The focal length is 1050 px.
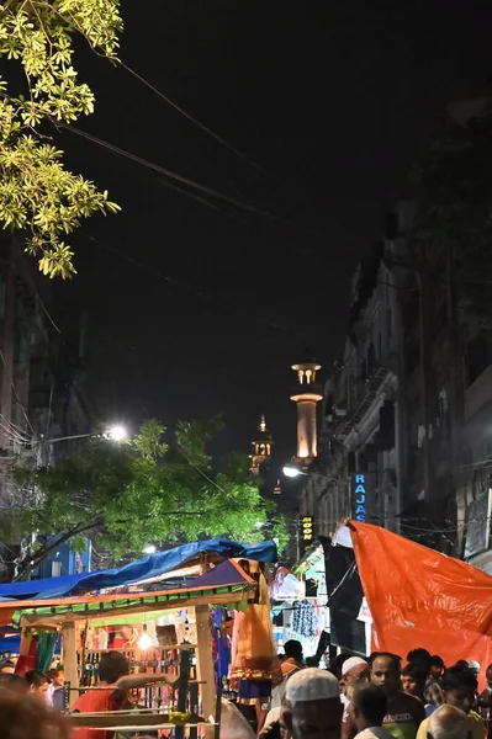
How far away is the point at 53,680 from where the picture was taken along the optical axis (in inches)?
575

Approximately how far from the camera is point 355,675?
854cm

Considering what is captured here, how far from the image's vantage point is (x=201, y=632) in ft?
36.8

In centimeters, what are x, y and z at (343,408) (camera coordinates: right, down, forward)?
(658, 263, 7081)

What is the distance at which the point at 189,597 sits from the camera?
11148 mm

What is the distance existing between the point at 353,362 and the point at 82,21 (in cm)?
6202

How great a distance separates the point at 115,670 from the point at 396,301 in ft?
142

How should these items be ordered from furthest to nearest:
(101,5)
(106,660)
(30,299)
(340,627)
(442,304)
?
(30,299) > (442,304) > (340,627) > (101,5) > (106,660)

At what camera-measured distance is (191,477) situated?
33.3 metres

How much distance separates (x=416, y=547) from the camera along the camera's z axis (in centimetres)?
1144

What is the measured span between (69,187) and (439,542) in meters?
33.5

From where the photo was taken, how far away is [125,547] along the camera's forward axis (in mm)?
34625

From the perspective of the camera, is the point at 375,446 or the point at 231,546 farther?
the point at 375,446

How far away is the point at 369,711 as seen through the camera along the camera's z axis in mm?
5699

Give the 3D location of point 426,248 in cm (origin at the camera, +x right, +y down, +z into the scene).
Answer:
(723, -488, 4206)

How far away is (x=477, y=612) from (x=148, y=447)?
23.6 metres

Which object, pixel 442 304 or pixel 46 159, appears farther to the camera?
pixel 442 304

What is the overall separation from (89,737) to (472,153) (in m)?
9.50

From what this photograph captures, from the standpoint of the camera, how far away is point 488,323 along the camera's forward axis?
15.5 metres

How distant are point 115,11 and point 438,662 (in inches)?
283

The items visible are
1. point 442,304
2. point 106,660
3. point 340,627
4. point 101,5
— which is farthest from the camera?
point 442,304

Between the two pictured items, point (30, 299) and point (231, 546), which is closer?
point (231, 546)

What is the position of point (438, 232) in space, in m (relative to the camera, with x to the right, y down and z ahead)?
(2.60, -1.85, 14.13)
